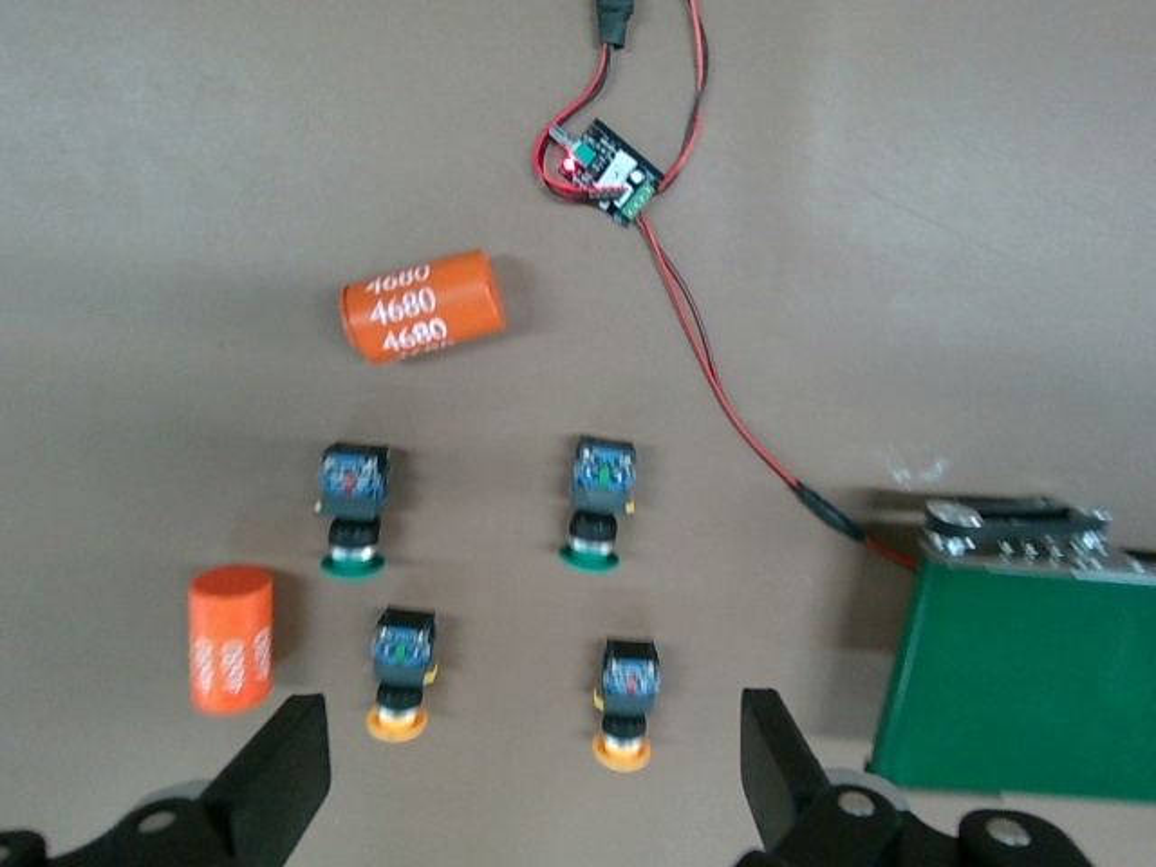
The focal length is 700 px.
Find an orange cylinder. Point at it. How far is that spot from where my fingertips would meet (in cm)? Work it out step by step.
Where the fingertips would meet: pixel (539, 706), depth ≈ 16.4 cm
Orange cylinder: pixel (430, 306), depth ≈ 36.7 cm
Forward = object depth - fingertip depth = 36.7 - 16.4 = 20.3 cm
Right of the fingertips ≈ -7.0 cm
Down from the fingertips ≈ -13.3 cm
Total distance = √(forward² + right² + down²) = √(20.3² + (-7.0)² + (-13.3)²) = 25.3 cm
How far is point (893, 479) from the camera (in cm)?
44.3
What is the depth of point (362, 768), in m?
0.50
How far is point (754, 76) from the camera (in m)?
0.38
